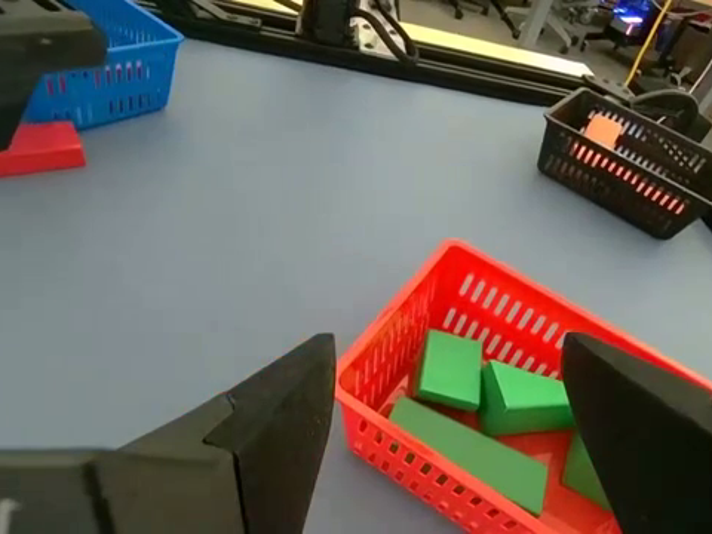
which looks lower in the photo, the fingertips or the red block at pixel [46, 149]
The fingertips
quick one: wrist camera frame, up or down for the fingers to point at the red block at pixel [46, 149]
Up
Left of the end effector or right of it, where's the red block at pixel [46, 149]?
Left
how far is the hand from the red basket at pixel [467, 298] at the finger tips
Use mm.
148 mm
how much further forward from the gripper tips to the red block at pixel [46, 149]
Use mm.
193 mm
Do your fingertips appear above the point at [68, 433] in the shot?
Yes
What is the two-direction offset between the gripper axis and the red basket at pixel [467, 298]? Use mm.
Right 24 mm, down 49 mm
